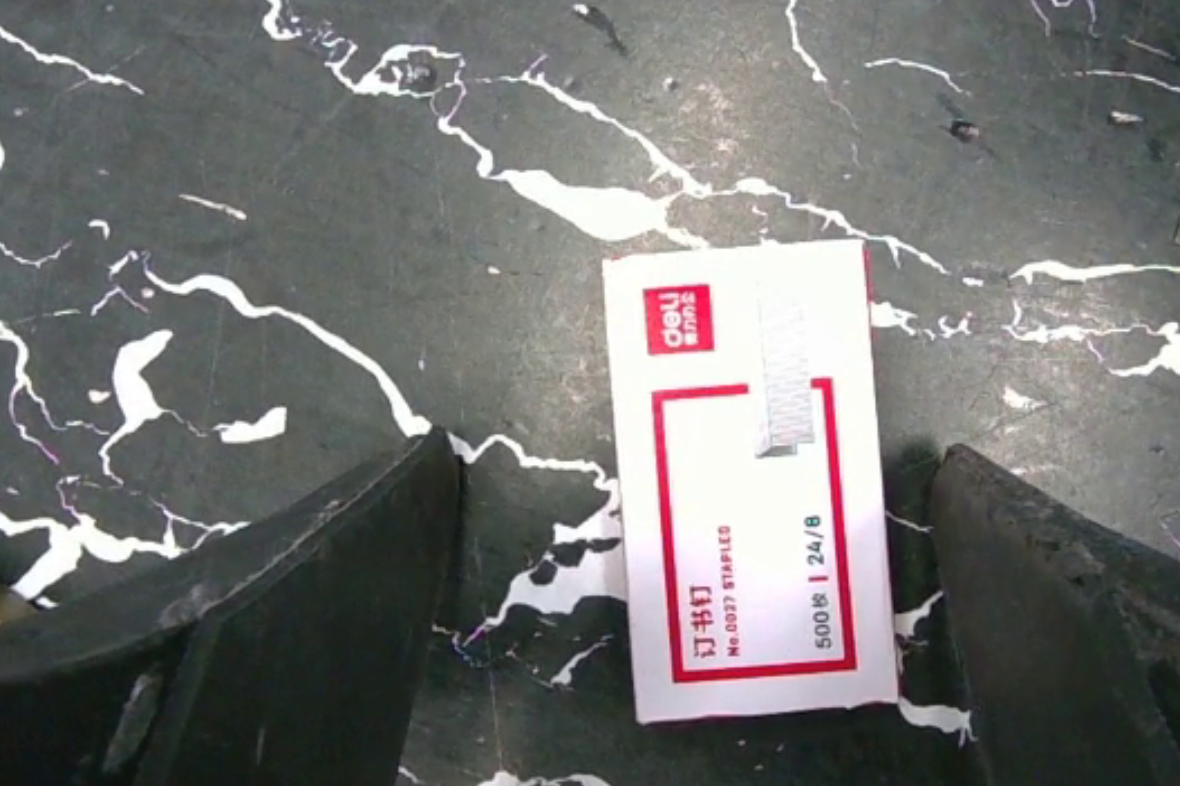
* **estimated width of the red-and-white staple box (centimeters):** 3.8
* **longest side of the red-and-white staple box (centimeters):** 6.8
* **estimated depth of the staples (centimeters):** 14.3
